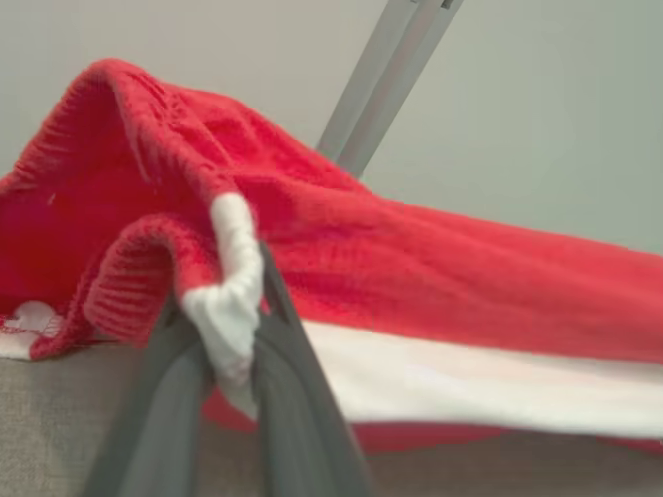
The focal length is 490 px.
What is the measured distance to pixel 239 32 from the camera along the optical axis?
34.7cm

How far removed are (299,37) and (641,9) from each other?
0.332 metres

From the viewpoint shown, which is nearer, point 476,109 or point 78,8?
point 78,8

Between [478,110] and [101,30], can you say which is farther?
[478,110]

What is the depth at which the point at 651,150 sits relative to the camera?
0.666 m

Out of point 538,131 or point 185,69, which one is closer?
point 185,69

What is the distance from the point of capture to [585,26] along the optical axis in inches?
19.23

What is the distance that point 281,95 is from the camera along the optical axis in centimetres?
40.7

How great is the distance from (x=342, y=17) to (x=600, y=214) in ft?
1.632

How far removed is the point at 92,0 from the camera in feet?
0.924

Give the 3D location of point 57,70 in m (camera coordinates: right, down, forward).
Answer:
(-0.187, -0.125, 0.302)

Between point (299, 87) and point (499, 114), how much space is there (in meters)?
0.225

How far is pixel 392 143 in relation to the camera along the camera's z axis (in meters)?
0.502

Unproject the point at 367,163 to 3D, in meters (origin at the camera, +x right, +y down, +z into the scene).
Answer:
(0.034, -0.085, 0.508)

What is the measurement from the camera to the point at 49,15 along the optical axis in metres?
0.275

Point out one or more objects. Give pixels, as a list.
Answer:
- red knitted garment (472,284)

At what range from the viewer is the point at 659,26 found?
20.64 inches

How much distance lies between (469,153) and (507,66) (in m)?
0.097
